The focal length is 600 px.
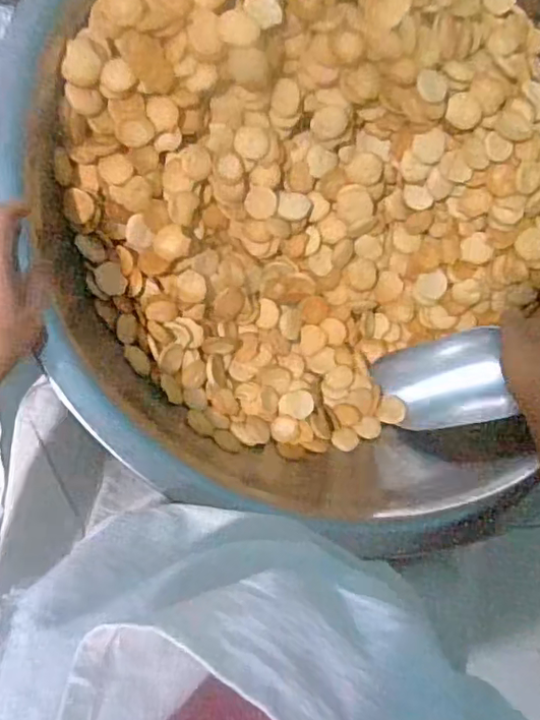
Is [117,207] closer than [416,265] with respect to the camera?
Yes

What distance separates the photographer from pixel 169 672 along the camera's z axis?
0.763 feet

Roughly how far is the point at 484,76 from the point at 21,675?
0.617 m

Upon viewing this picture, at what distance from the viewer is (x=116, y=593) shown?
27.4cm

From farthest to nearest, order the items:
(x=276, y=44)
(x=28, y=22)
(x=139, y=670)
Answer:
1. (x=276, y=44)
2. (x=28, y=22)
3. (x=139, y=670)

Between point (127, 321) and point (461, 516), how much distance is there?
36.6cm

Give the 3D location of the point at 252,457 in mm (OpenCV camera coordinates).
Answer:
(-20, 105, 626)

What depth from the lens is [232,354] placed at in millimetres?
664

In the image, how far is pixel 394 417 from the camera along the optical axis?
682 millimetres

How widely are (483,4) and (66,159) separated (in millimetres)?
442

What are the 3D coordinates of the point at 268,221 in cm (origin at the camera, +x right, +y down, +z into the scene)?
(-0.3, -13.9, 62.5)

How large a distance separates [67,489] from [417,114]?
485 mm

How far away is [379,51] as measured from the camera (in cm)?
56.0

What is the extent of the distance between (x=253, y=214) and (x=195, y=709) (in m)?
0.482

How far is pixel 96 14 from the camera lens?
1.732 feet

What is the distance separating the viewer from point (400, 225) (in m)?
0.648

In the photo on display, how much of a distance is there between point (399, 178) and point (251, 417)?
11.35 inches

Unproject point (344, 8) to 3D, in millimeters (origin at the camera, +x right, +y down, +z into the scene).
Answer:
(65, -313, 562)

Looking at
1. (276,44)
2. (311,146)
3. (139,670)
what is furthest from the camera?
(311,146)

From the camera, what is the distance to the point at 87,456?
0.589 m

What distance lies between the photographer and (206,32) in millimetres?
528

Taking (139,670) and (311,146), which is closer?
(139,670)
